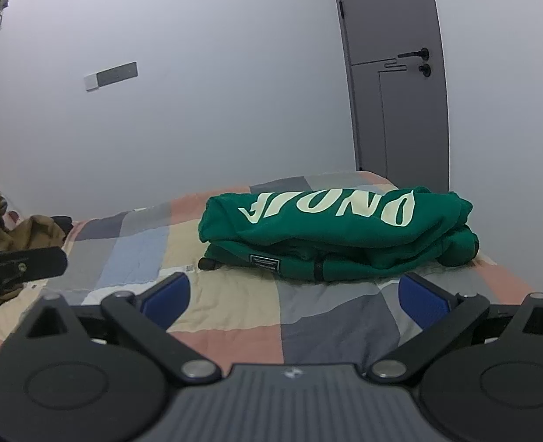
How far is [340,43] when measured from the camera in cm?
181.0

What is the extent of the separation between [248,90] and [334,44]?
2.048ft

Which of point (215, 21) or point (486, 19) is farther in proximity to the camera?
point (215, 21)

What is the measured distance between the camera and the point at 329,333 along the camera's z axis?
1.516 feet

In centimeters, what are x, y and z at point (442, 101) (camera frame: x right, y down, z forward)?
(66.6, -46.2, 108.8)

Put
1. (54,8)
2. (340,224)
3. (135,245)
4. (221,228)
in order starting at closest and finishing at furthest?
(340,224) < (221,228) < (135,245) < (54,8)

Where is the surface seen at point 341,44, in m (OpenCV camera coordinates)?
(0.433, -1.116, 1.814)

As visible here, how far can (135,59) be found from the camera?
1649 mm

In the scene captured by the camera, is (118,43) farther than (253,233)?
Yes

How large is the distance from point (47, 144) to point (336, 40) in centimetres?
198.1

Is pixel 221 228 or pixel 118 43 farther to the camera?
pixel 118 43

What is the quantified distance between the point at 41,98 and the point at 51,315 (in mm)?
2219

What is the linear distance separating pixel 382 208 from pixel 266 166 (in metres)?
1.484

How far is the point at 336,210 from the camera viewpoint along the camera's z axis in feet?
1.876

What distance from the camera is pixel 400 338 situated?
41.4 cm

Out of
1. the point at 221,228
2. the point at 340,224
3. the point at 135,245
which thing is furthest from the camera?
the point at 135,245

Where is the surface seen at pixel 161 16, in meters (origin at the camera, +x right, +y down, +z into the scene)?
(-0.681, -1.190, 1.581)

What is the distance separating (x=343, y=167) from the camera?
2095 mm

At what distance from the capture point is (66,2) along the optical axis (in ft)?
4.581

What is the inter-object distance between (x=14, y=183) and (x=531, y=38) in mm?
2771

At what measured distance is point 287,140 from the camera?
1.980m

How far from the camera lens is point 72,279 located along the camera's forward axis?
68.1cm

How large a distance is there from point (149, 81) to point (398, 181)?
1.529 m
